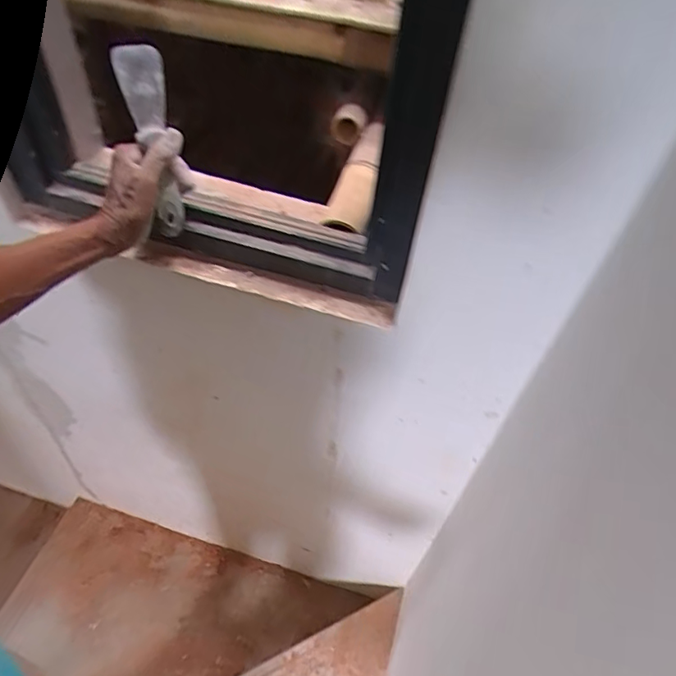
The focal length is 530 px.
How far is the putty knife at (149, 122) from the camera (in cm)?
55.2
